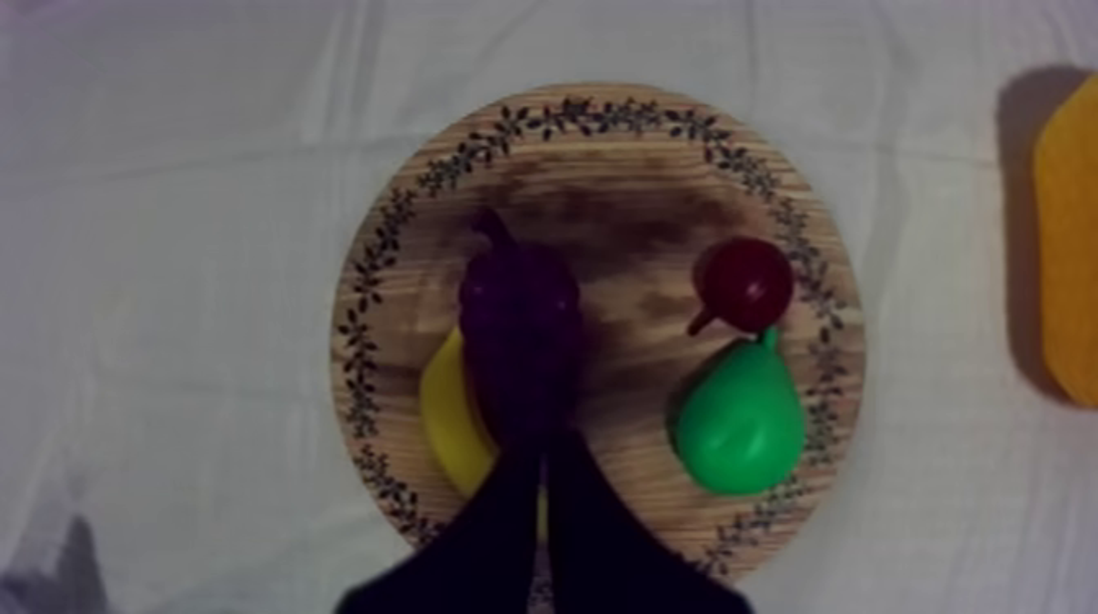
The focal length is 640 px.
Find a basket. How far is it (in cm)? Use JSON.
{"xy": [1069, 245], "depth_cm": 27.3}
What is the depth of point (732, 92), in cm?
34.8
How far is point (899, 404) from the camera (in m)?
0.329
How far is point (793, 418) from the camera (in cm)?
28.7
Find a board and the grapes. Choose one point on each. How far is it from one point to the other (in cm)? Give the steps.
Board: at (629, 214), depth ~ 35.0 cm
Grapes: at (517, 319), depth ~ 30.7 cm
Offset across the image ~ 8.2 cm
Depth offset = 35.0 - 30.7 = 4.3 cm
Distance = sqrt(offset across the image**2 + depth offset**2) = sqrt(8.2**2 + 4.3**2) = 9.3 cm
